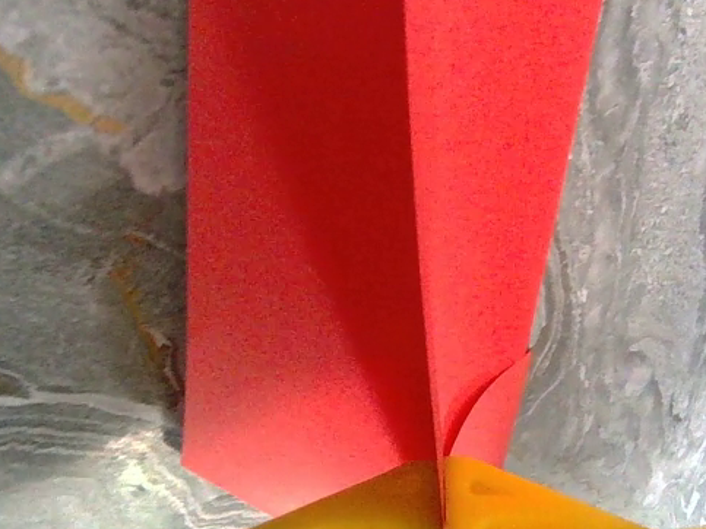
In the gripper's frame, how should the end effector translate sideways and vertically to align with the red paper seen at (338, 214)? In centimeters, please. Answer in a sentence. To center the red paper seen at (338, 214) on the tool axis, the gripper moves 1.7 cm to the left and 3.9 cm up.
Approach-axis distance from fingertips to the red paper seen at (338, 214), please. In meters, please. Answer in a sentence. The gripper's remaining advance to be level with the red paper seen at (338, 214) is 0.022 m.
